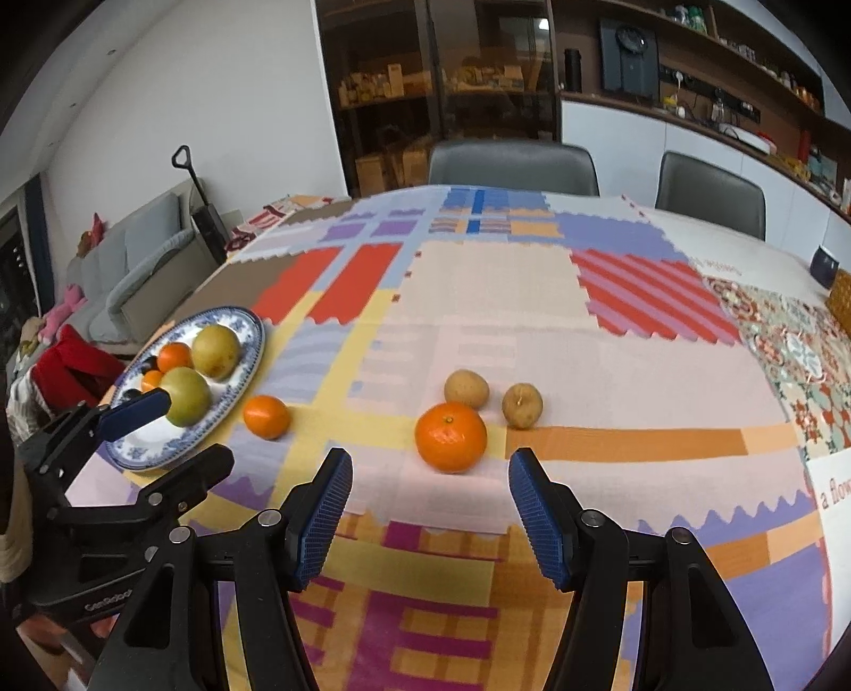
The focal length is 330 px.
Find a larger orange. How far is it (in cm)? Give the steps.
Position in the image: (451, 437)
Edges: (431, 408), (471, 468)
Apparent size = √((471 - 431)² + (468 - 408)²) = 72 px
Actual size ≈ 3.9 cm
Depth = focal length × actual size / apparent size = 330 × 3.9 / 72 = 17.9 cm
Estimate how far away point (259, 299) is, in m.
0.360
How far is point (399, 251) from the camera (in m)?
0.399
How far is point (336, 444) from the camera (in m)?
0.204
